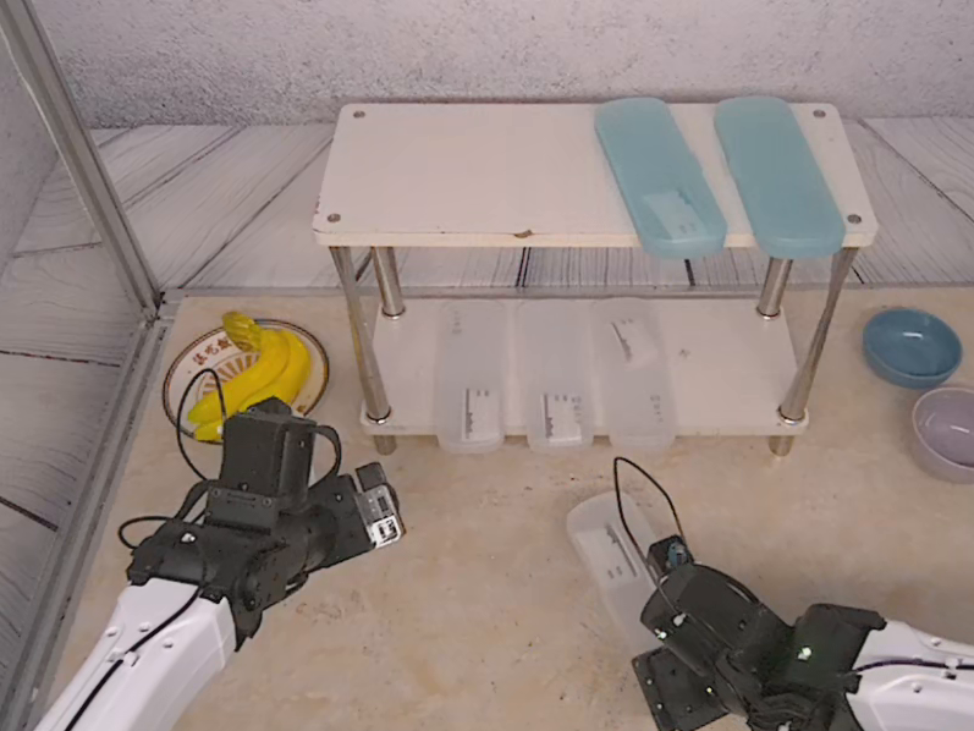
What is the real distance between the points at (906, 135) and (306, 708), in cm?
92.0
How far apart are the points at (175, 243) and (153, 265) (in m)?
0.052
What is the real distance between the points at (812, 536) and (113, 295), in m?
0.930
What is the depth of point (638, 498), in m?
1.037
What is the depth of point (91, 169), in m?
1.095
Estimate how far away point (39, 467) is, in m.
1.026
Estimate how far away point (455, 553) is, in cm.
99.0
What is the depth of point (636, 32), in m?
1.000
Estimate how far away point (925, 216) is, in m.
1.186
